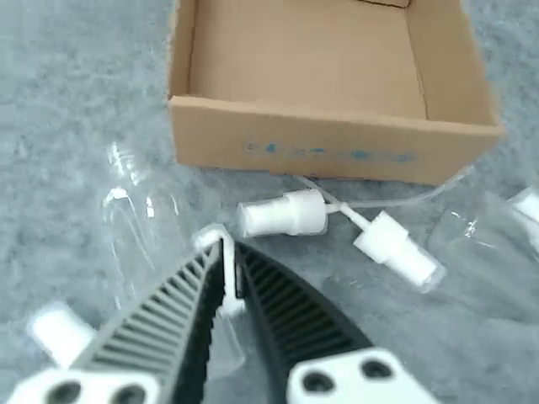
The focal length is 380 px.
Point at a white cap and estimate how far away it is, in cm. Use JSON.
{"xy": [59, 332], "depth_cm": 14.3}
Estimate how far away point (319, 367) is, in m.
0.075
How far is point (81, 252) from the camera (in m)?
0.171
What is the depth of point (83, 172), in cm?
18.4
